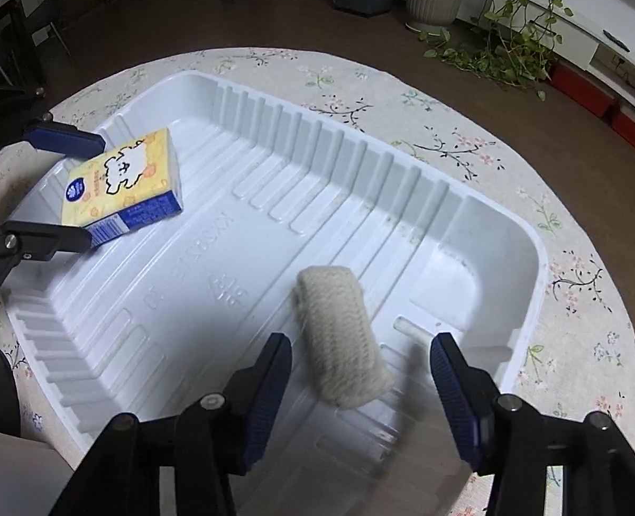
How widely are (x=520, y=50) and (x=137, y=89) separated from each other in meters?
1.433

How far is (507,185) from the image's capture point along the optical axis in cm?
18.2

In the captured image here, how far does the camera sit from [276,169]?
0.186 metres

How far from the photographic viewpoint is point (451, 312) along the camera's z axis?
14.2 cm

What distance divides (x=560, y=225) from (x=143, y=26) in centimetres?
253.8

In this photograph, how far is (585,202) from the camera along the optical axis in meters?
0.767

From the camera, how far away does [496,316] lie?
0.407ft

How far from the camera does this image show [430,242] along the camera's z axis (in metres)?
0.161

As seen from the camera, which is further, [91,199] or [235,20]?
[235,20]

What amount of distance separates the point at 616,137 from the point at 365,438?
176.8cm

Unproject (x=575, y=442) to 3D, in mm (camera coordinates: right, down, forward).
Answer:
(64, 49, 53)

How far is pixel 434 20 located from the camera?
1187 millimetres

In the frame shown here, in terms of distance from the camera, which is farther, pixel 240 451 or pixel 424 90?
pixel 424 90

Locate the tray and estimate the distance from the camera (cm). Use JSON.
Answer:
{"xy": [491, 230], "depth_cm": 14.0}

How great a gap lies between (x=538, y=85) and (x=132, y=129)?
164.3cm

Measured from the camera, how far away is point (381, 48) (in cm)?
117.9

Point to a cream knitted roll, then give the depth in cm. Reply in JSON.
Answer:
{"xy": [340, 330], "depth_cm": 11.7}

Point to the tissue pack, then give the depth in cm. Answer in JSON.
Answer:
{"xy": [121, 179], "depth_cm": 15.1}

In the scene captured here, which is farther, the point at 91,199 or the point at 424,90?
the point at 424,90

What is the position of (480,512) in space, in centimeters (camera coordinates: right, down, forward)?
(6.5, 11.1, 9.4)
